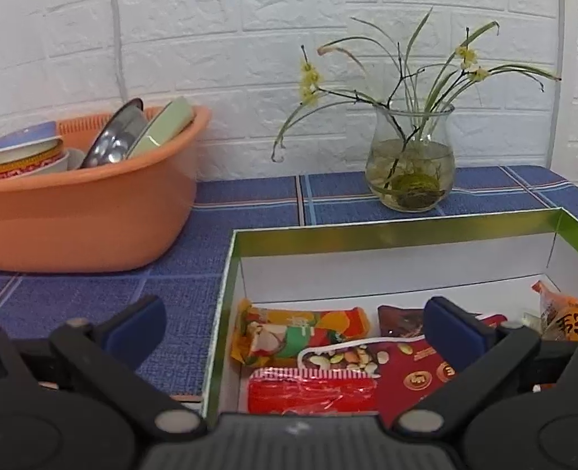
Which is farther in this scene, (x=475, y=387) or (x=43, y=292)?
(x=43, y=292)

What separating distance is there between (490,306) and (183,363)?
0.238 m

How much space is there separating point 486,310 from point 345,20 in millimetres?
395

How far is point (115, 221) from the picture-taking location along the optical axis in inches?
13.32

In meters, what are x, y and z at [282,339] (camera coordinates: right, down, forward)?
(-0.004, 0.062, 0.243)

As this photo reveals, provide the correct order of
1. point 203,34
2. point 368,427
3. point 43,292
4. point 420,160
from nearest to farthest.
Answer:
point 368,427, point 43,292, point 420,160, point 203,34

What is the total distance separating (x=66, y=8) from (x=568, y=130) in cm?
79.3

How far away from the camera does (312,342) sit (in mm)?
242

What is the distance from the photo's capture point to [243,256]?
1.007 feet

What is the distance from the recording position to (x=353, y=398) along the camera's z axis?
0.199m

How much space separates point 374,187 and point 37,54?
514mm

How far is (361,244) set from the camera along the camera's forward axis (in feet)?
0.999

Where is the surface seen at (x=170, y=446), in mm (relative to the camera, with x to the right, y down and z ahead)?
(-18, 32, 55)

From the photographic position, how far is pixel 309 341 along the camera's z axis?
0.242 meters

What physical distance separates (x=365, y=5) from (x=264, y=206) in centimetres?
29.3

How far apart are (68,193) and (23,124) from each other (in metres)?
0.354

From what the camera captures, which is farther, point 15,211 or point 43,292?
point 43,292

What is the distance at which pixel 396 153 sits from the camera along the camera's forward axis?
1.481ft

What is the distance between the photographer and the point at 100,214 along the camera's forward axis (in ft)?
1.079

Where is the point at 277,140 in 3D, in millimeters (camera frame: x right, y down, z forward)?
(-16, -127, 553)

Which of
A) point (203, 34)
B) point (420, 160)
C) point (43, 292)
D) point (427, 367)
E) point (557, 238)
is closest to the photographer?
point (427, 367)

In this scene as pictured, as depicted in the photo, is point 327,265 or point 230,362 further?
point 327,265

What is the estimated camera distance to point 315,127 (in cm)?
55.7
